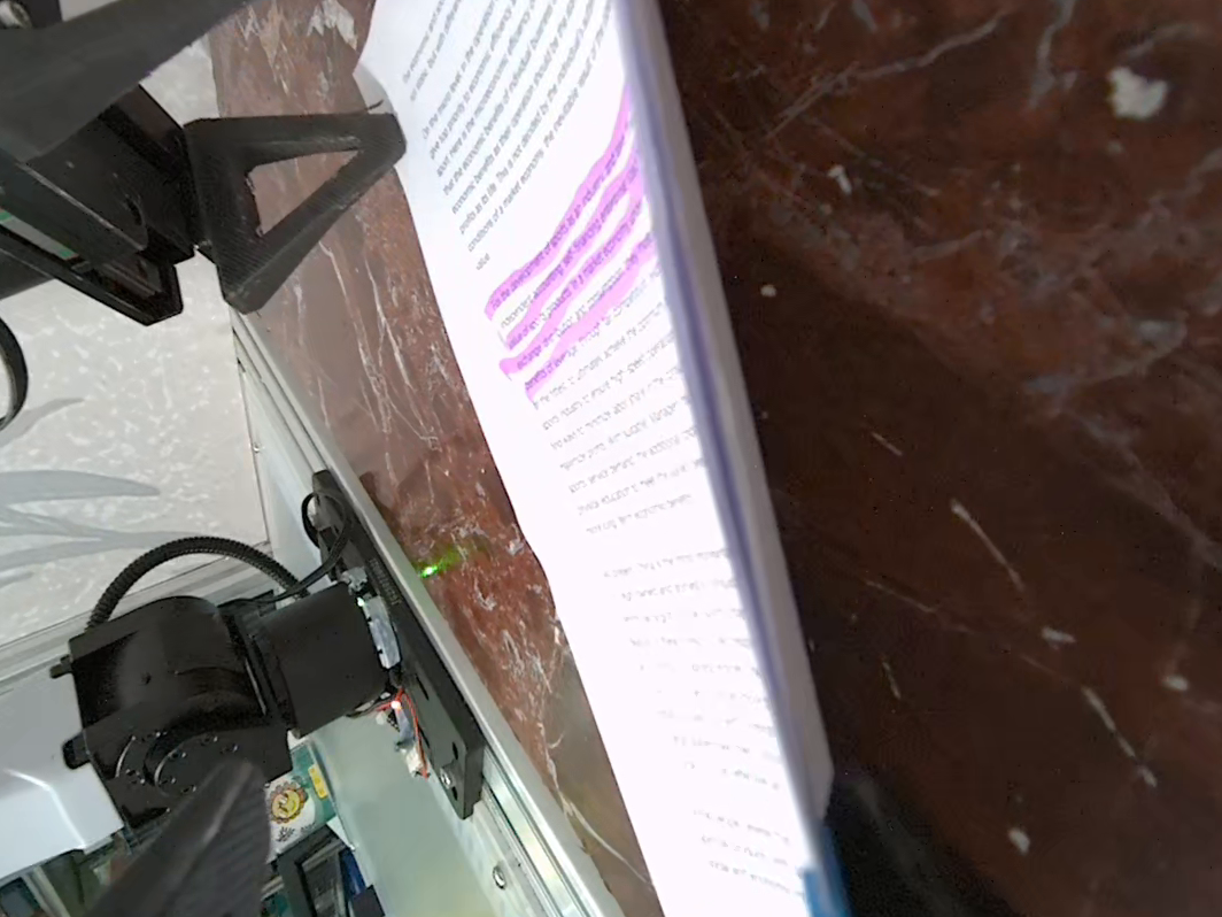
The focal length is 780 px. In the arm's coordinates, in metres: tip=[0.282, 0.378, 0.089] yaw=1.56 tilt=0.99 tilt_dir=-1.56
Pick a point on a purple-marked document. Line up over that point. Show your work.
Purple-marked document: pixel (515, 46)
Spot straight below the gripper: (932, 550)
Gap right in the picture ≈ -0.126 m
Gap up in the picture ≈ 0.064 m
Picture right, in the arm's axes = (cos(yaw), sin(yaw)) = (cos(1.56), sin(1.56)) = (0.011, 1.000)
Picture up, in the arm's axes = (-sin(yaw), cos(yaw)) = (-1.000, 0.011)
Move = gap right × picture right + gap up × picture up = -0.126 × (0.011, 1.000) + 0.064 × (-1.000, 0.011) = (-0.065, -0.125) m
New position = tip + move = (0.282, 0.378) + (-0.065, -0.125) = (0.217, 0.253) m
Length of the move = √((-0.065)² + (-0.125)²) = 0.141 m
Already lined up (within 0.02 m)? 0.141 ≥ 0.02, so no
